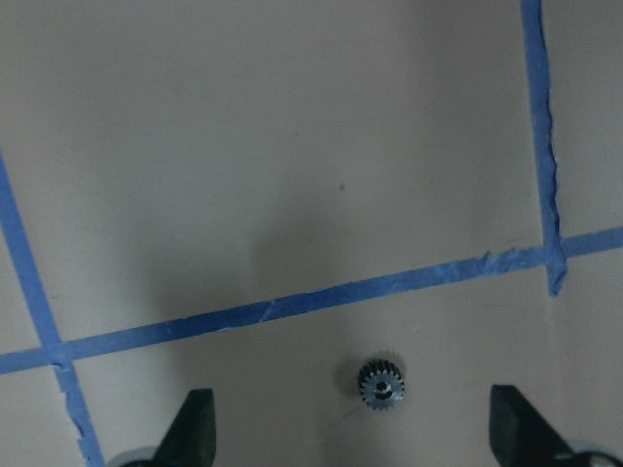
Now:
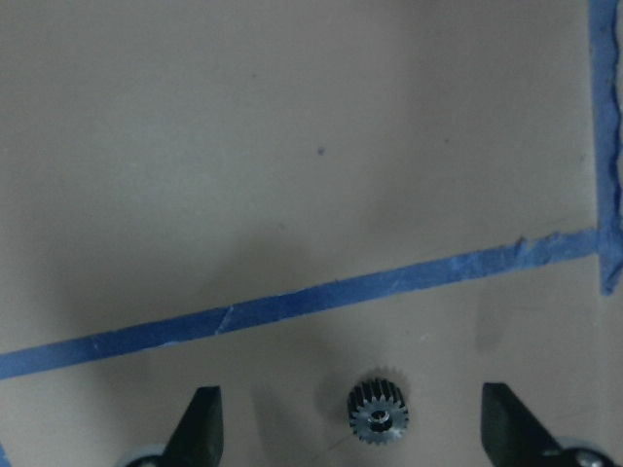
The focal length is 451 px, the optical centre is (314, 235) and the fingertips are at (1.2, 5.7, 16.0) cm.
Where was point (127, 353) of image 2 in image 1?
[192, 336]
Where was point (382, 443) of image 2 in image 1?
[384, 408]
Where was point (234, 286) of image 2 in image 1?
[275, 285]
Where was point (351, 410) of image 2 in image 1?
[361, 381]
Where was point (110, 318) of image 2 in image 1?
[182, 309]
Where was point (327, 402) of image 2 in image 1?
[342, 377]
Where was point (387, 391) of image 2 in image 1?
[388, 367]
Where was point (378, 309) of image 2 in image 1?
[381, 305]
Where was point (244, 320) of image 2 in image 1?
[282, 311]
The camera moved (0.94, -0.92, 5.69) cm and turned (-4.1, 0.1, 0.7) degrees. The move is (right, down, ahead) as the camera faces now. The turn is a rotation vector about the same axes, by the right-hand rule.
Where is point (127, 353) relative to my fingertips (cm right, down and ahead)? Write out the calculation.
In image 1: (192, 336)
Lens distortion: small
Corrected for the turn = (192, 336) rotated by (4.1, -0.1, -0.7) degrees = (194, 304)
Parallax in x = 194 - 127 = 67 px
Pixels from centre = 194 - 314 = -120 px
Depth = (focal length · move right - pixels from centre · move ahead) / parallax = (451 · 0.94 - (-120) · 5.69) / 67 = (423.94 - (-682.8)) / 67 = 1106.74 / 67 = 16.5 cm
Right of the camera = (x - centre x) · depth / focal length = (127 - 314) · 16.5 / 451 = -6.8 cm
Down from the camera = (y - centre y) · depth / focal length = (353 - 235) · 16.5 / 451 = 4.3 cm
From the fingertips = (right, down, depth) - fingertips = (-6.8, 4.3, 16.5) - (1.2, 5.7, 16.0) = (-8.0, -1.4, 0.5) cm
Between the fingers? no
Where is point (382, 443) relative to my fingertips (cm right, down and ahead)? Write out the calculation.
In image 1: (384, 408)
Lens distortion: small
Corrected for the turn = (384, 408) rotated by (4.1, -0.1, -0.7) degrees = (383, 371)
Parallax in y = 371 - 443 = -72 px
Pixels from centre = 371 - 235 = 136 px
Depth = (focal length · move down - pixels from centre · move ahead) / parallax = (451 · (-0.92) - 136 · 5.69) / (-72) = (-414.92 - 773.84) / (-72) = -1188.76 / (-72) = 16.5 cm
Right of the camera = (x - centre x) · depth / focal length = (382 - 314) · 16.5 / 451 = 2.5 cm
Down from the camera = (y - centre y) · depth / focal length = (443 - 235) · 16.5 / 451 = 7.6 cm
From the fingertips = (right, down, depth) - fingertips = (2.5, 7.6, 16.5) - (1.2, 5.7, 16.0) = (1.3, 1.9, 0.5) cm
Between the fingers? no
